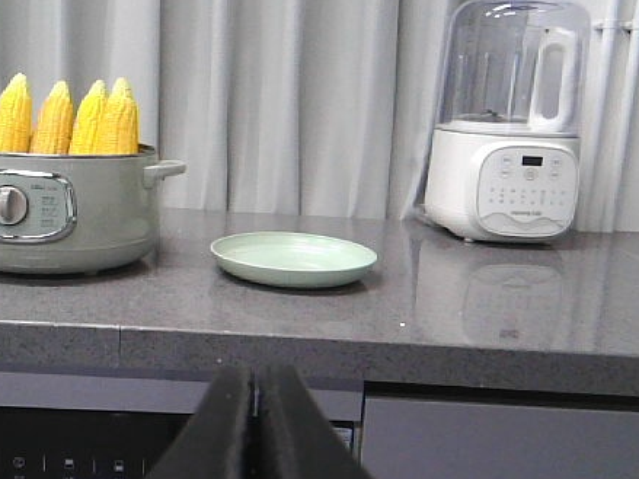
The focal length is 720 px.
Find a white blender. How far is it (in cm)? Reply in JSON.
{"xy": [502, 173], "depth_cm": 104.1}
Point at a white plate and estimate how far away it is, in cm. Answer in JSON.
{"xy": [309, 251], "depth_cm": 91.7}
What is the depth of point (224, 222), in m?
1.162
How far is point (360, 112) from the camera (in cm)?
123.2
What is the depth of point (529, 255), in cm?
102.7
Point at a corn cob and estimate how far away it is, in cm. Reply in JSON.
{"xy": [12, 120], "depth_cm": 86.9}
